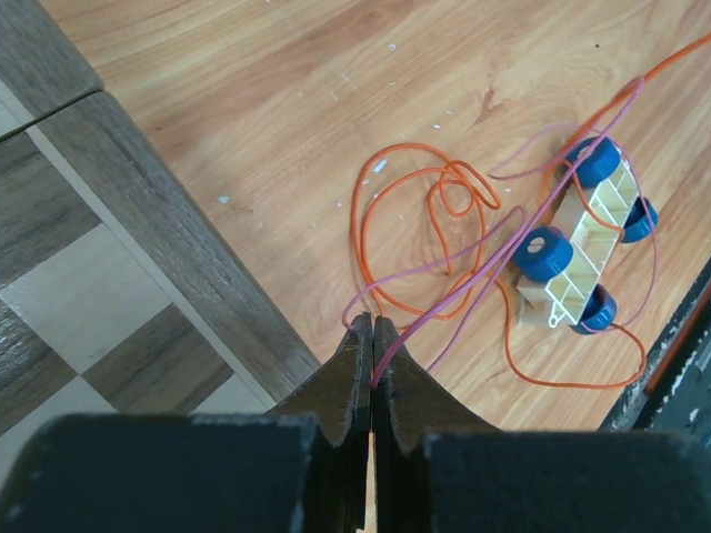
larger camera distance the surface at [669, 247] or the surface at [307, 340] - The surface at [669, 247]
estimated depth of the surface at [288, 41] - 190 mm
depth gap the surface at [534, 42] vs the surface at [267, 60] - 73 mm
